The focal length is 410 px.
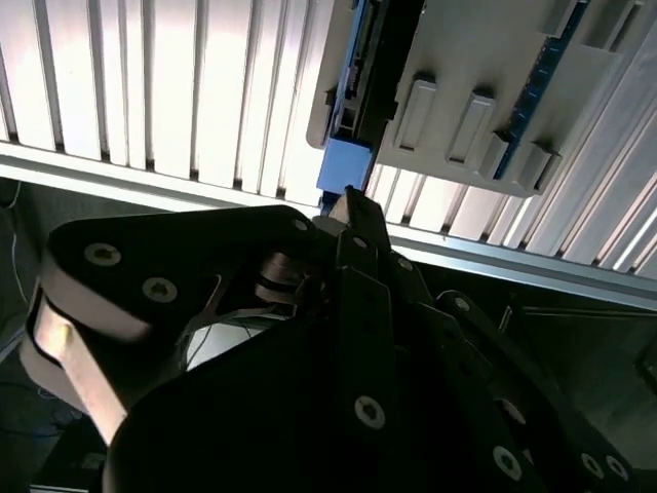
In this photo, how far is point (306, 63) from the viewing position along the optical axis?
309 millimetres

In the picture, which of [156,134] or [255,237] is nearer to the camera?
[255,237]

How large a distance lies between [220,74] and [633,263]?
42.0cm

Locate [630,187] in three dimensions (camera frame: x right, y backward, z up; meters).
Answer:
(0.266, -0.352, 0.050)

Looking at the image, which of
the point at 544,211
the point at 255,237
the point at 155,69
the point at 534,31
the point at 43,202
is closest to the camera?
the point at 255,237

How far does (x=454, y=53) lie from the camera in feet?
0.959

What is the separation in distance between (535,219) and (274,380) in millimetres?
368

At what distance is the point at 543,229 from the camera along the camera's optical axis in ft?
1.237

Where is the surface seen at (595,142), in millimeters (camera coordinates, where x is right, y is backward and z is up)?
(221, -331, 84)

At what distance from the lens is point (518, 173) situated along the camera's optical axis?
340mm

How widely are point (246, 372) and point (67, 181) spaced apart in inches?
15.01

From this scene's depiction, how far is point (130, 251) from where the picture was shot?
79 mm

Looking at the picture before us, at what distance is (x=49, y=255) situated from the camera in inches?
2.76

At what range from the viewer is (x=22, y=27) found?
301 mm

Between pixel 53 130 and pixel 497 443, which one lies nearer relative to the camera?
pixel 497 443

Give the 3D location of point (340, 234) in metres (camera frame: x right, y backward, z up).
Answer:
(0.004, -0.120, 0.003)

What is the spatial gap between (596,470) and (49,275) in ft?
0.354

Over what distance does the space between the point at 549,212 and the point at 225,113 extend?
0.298 meters

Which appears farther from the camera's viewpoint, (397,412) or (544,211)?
(544,211)

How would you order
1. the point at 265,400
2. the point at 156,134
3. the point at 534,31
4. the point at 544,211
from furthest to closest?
the point at 544,211
the point at 156,134
the point at 534,31
the point at 265,400

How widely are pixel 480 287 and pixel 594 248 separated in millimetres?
1048

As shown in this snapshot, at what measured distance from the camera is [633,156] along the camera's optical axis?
0.337 meters

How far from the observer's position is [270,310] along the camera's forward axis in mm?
112
